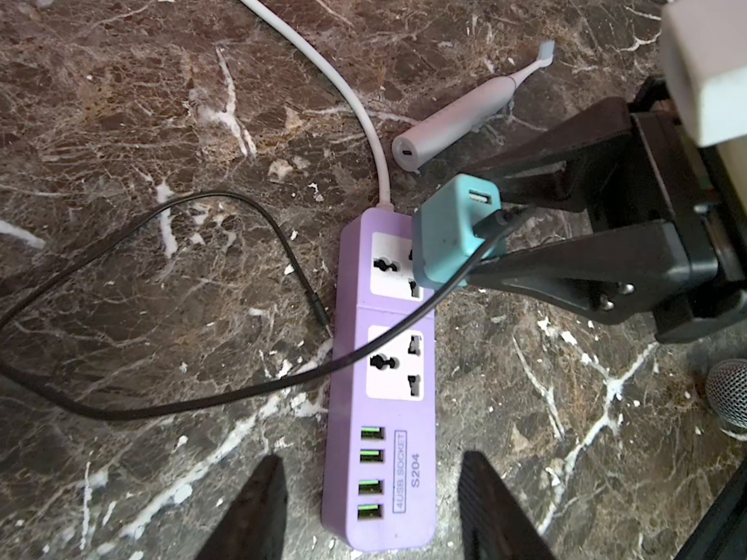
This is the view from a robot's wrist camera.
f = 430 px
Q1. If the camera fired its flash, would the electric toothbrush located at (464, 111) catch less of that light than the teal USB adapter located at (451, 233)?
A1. yes

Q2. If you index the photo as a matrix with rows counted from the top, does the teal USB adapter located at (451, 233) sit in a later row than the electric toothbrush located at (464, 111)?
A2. yes

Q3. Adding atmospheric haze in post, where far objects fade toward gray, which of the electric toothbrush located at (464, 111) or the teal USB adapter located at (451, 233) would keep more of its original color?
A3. the teal USB adapter

